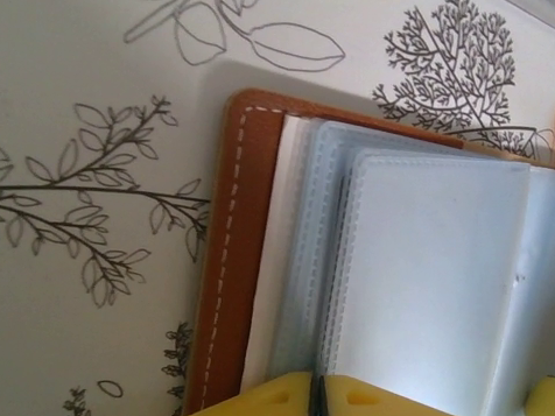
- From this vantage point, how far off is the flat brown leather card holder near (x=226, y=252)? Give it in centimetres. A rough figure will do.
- 8 centimetres.
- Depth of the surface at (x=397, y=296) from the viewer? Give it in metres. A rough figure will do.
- 0.09 metres.
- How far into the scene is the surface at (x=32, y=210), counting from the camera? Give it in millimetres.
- 70 millimetres.
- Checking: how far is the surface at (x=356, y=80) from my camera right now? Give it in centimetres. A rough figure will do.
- 9 centimetres.
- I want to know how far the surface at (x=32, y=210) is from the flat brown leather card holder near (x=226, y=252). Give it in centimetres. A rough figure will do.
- 3 centimetres.
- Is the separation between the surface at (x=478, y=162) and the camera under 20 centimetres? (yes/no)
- Yes.
